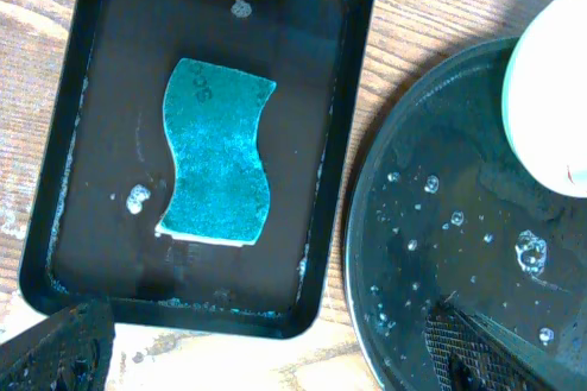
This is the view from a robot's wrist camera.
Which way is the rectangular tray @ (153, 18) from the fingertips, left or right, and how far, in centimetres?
8.3 centimetres to the left
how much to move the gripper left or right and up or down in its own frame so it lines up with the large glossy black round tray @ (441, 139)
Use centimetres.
14.4 centimetres to the right and 4.2 centimetres down
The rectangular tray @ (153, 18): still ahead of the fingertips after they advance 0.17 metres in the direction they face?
Yes
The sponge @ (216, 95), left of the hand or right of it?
Left
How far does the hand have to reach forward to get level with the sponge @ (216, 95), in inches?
About 8.2 inches
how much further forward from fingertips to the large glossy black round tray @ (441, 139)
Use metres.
About 0.235 metres
